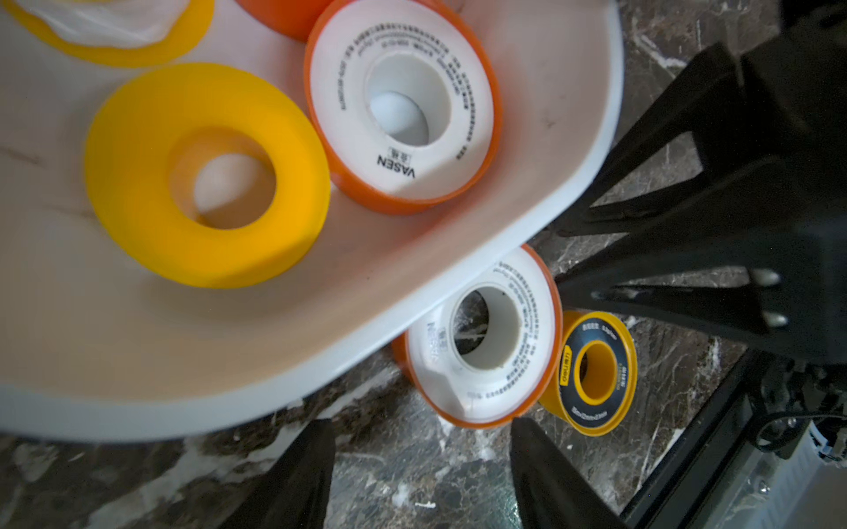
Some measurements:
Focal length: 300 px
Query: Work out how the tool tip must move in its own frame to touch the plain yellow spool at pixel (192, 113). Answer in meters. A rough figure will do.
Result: Using the gripper's own axes, the move from the fingertips to the plain yellow spool at pixel (192, 113) is 0.06 m left, 0.09 m up and 0.03 m forward.
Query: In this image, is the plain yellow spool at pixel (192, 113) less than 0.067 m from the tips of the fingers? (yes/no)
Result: no
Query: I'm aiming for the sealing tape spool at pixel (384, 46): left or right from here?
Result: That's left.
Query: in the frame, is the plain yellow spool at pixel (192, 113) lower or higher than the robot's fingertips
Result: The plain yellow spool at pixel (192, 113) is higher in the frame.
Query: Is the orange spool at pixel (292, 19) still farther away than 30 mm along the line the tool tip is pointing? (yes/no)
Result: yes
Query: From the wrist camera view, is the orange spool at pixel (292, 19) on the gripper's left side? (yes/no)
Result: yes
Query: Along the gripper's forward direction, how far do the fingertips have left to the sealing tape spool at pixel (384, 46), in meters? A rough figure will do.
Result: The sealing tape spool at pixel (384, 46) is 0.06 m ahead.
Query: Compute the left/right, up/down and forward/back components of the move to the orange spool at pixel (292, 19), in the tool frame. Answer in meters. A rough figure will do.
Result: The hand-frame displacement from the fingertips to the orange spool at pixel (292, 19) is 0.04 m left, 0.11 m up and 0.07 m forward.
